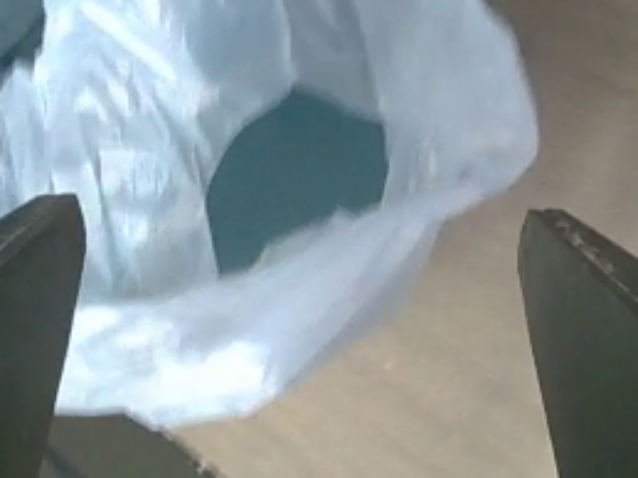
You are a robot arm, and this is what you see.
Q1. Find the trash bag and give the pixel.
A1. <16, 33>

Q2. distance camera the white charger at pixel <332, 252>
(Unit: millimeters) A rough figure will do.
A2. can't see any white charger

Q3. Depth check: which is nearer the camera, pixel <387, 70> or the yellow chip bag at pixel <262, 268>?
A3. not found

